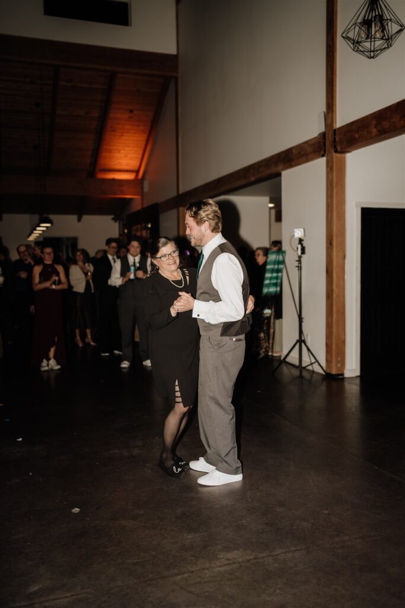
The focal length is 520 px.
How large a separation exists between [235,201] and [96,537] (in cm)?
776

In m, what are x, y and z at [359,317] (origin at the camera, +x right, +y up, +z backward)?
(1.72, -0.15, -5.73)

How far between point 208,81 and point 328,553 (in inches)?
314

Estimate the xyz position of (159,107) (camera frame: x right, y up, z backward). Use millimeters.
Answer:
(-896, 4126, -10969)

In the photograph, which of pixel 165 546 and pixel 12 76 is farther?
pixel 12 76

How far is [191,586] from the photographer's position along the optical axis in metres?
2.06

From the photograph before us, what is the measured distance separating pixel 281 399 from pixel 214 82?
5.67 m

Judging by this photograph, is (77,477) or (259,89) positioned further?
(259,89)

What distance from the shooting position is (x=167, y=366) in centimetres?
301

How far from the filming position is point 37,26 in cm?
930

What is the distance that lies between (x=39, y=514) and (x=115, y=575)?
74 cm

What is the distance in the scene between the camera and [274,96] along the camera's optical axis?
654 centimetres

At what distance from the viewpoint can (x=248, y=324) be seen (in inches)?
115

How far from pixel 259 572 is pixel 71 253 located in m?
13.6

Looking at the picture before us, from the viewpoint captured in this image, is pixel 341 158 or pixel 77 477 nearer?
pixel 77 477

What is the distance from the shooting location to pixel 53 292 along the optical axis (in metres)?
6.16

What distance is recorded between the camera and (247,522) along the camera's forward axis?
257 cm

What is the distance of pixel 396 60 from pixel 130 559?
14.7 ft

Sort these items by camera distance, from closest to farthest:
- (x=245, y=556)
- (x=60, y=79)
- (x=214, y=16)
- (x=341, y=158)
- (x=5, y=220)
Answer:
(x=245, y=556)
(x=341, y=158)
(x=214, y=16)
(x=60, y=79)
(x=5, y=220)

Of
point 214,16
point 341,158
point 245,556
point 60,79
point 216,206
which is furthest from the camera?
point 60,79

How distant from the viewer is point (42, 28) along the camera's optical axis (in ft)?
30.6

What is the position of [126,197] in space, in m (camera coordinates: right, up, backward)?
(-1.93, 2.70, -13.27)

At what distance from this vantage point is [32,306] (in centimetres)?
766
